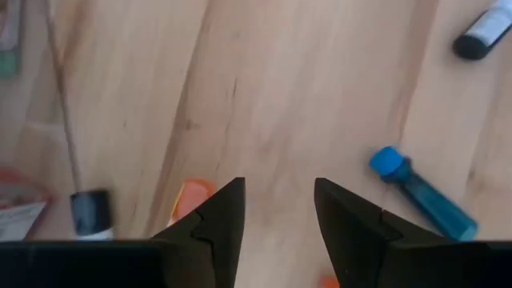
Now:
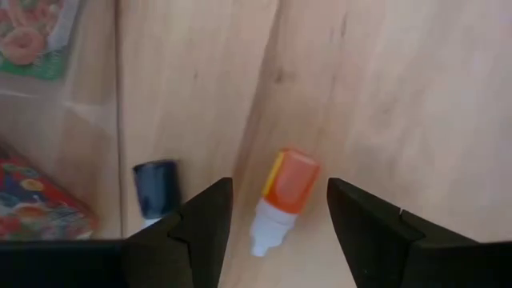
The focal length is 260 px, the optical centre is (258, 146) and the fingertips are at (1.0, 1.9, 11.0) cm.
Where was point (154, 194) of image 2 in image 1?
[87, 217]
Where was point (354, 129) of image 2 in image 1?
[241, 166]
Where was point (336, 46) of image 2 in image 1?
[229, 104]
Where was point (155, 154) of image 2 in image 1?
[93, 182]
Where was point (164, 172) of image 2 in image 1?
[96, 199]
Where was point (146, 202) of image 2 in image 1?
[80, 223]
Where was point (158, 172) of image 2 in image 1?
[91, 199]
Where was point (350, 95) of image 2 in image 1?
[239, 140]
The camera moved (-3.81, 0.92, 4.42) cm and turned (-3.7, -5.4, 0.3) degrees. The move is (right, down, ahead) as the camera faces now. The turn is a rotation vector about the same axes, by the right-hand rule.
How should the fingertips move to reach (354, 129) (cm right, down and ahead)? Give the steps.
Match in image 1: (241, 166)
Lens distortion: small
Without the rotation = (241, 166) rotated by (3.7, 5.4, -0.3) degrees = (266, 149)
Disparity in x = 266 - 354 = -88 px
Pixels from centre = 266 - 258 = 8 px
Depth = (focal length * move right - pixels from centre * move ahead) / disparity = (260 * (-3.81) - 8 * 4.42) / (-88) = (-990.6 - 35.36) / (-88) = -1025.96 / (-88) = 11.7 cm
Right of the camera = (x - centre x) * depth / focal length = (354 - 258) * 11.7 / 260 = 4.3 cm
Down from the camera = (y - centre y) * depth / focal length = (129 - 146) * 11.7 / 260 = -0.8 cm
From the fingertips = (right, down, depth) - fingertips = (4.3, -0.8, 11.7) - (1.0, 1.9, 11.0) = (3.3, -2.7, 0.7) cm
Would the fingertips close on that exact spot? no
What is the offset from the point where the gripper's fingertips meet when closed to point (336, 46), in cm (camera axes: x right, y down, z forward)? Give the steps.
Match in image 1: (229, 104)
Lens distortion: small
Without the rotation = (229, 104) rotated by (3.7, 5.4, -0.3) degrees = (253, 87)
Disparity in x = 253 - 336 = -83 px
Pixels from centre = 253 - 258 = -5 px
Depth = (focal length * move right - pixels from centre * move ahead) / disparity = (260 * (-3.81) - (-5) * 4.42) / (-83) = (-990.6 - (-22.1)) / (-83) = -968.5 / (-83) = 11.7 cm
Right of the camera = (x - centre x) * depth / focal length = (336 - 258) * 11.7 / 260 = 3.5 cm
Down from the camera = (y - centre y) * depth / focal length = (46 - 146) * 11.7 / 260 = -4.5 cm
From the fingertips = (right, down, depth) - fingertips = (3.5, -4.5, 11.7) - (1.0, 1.9, 11.0) = (2.5, -6.4, 0.7) cm
Would the fingertips close on that exact spot? no
